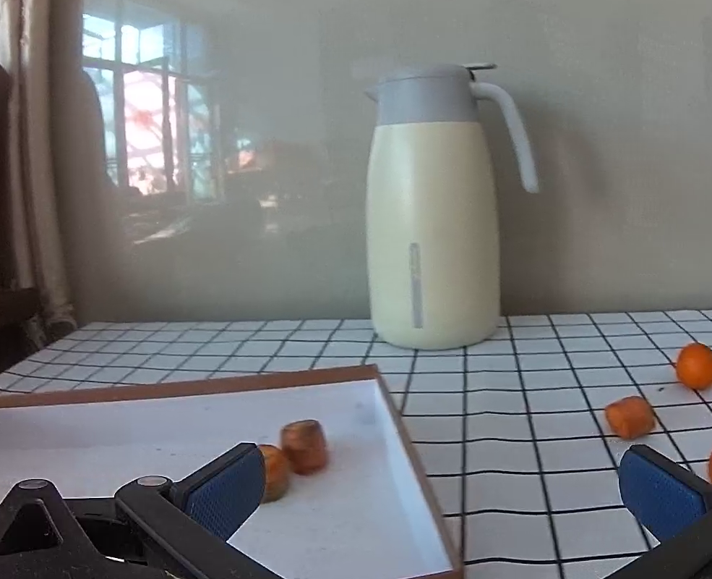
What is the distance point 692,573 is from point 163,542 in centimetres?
7.9

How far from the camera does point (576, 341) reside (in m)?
0.508

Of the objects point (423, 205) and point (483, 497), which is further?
point (423, 205)

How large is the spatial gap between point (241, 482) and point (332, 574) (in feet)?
0.476

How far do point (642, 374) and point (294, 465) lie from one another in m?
0.303

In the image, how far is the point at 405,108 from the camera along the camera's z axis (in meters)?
0.490

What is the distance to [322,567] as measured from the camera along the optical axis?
0.241m

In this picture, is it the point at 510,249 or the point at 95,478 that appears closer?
the point at 95,478

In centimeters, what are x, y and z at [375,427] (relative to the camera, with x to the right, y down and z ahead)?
(1.2, 9.4, 36.4)

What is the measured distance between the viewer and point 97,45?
0.681m

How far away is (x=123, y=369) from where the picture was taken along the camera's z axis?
1.762 ft

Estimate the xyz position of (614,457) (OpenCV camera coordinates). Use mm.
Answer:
(163, 107, 305)

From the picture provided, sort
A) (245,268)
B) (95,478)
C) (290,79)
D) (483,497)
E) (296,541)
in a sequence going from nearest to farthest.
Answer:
(296,541), (483,497), (95,478), (290,79), (245,268)

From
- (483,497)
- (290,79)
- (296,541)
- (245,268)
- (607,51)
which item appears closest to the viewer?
(296,541)

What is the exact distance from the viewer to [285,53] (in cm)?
63.3

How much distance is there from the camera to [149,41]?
665mm

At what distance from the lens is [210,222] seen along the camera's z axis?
0.701 meters

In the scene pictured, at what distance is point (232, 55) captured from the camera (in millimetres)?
647

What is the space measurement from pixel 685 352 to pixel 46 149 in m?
0.842

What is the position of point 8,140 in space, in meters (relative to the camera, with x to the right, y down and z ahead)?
(-0.530, -0.224, 0.668)

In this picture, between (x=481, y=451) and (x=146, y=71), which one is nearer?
(x=481, y=451)

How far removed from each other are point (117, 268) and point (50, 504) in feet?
2.402

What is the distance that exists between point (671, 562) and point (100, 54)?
2.783ft
